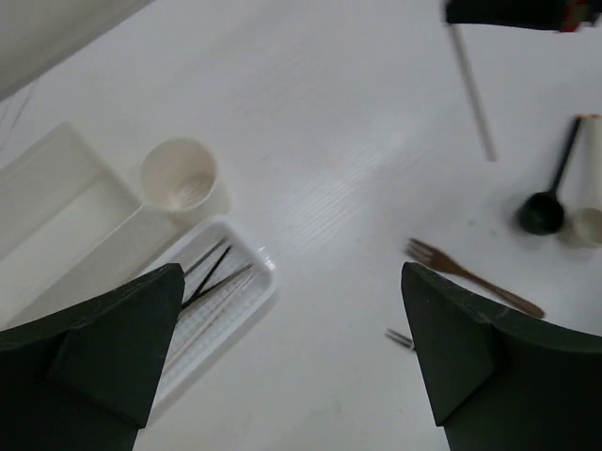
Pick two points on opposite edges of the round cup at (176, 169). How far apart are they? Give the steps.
Actual size ~ 8.3 cm
Edge pixels: (166, 141), (195, 222)
Size in pixels = sqrt((195 - 166)**2 + (222 - 141)**2) = 86 px
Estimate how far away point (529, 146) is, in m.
0.442
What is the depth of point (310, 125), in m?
0.447
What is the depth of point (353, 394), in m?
0.379
